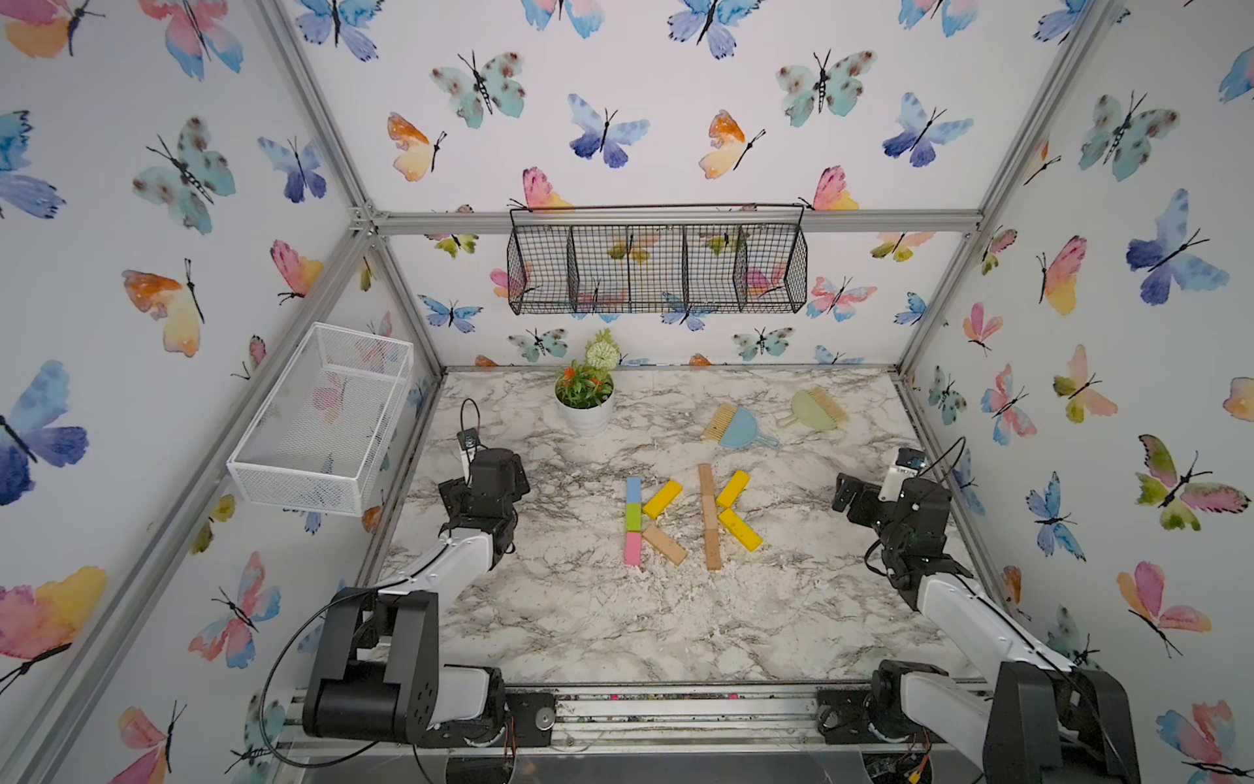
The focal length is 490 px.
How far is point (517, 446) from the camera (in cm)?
109.0
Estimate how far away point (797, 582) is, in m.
0.89
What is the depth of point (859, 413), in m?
1.15
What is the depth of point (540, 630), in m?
0.84
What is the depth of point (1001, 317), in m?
0.94
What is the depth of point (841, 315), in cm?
116.3
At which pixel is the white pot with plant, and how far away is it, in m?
(584, 389), 0.975 m
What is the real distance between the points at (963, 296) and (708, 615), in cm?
86.0
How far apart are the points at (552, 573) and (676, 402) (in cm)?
48.5
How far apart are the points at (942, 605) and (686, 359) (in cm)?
82.2
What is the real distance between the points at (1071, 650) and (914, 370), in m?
0.67
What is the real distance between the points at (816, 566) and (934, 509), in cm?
31.2
